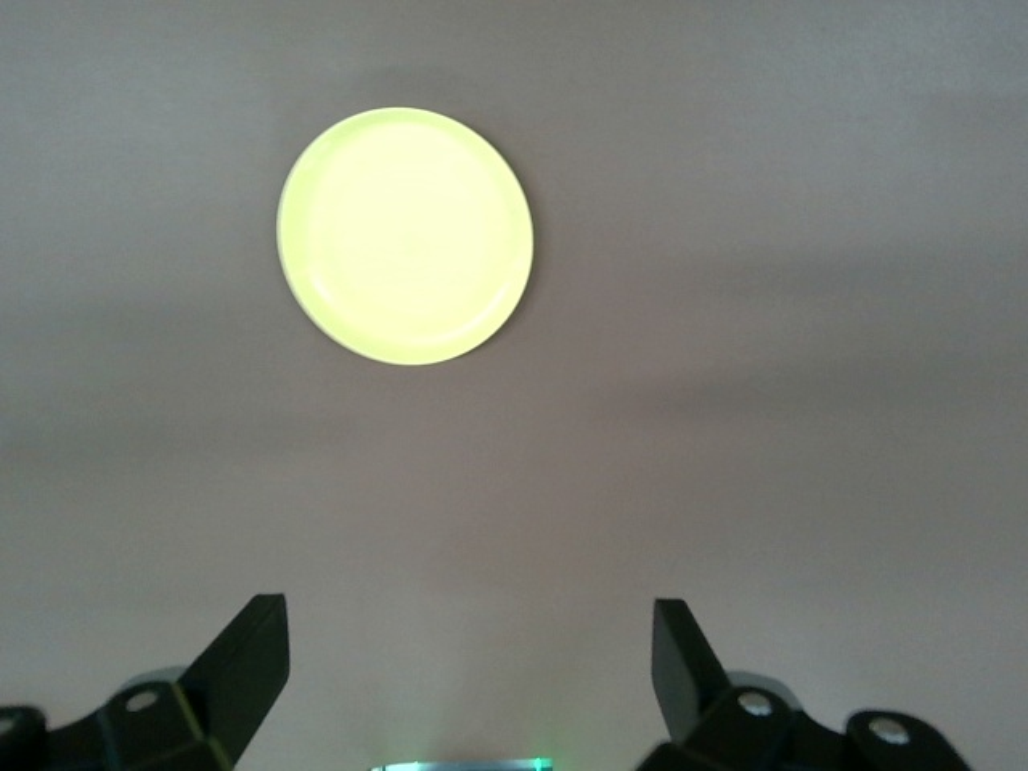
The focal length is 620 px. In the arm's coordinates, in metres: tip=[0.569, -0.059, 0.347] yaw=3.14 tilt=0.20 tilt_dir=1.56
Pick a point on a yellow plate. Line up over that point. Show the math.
Yellow plate: at (405, 217)
Spot straight below the gripper: (499, 330)
Offset right in the image: about -0.069 m
Offset up in the image: about 0.085 m
Image right, in the arm's axes = (cos(yaw), sin(yaw)) = (cos(3.14), sin(3.14)) = (-1.000, 0.002)
Image up, in the arm's axes = (-sin(yaw), cos(yaw)) = (-0.002, -1.000)
Move = offset right * image right + offset up * image up = -0.069 * (-1.000, 0.002) + 0.085 * (-0.002, -1.000) = (0.069, -0.085) m
New position = tip + move = (0.569, -0.059) + (0.069, -0.085) = (0.638, -0.144) m
Distance to move = sqrt(0.069^2 + (-0.085)^2) = 0.109 m
Already lined up (within 0.02 m)? 0.109 >= 0.02, so no
